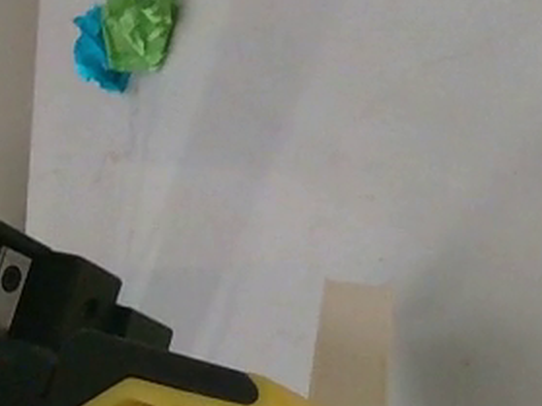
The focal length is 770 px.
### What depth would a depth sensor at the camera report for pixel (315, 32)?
364 mm

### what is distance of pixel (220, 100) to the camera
431 mm

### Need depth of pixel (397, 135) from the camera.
320 mm

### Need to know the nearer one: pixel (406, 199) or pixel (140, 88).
pixel (406, 199)

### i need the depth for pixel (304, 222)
370 mm

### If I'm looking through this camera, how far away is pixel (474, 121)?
287 mm

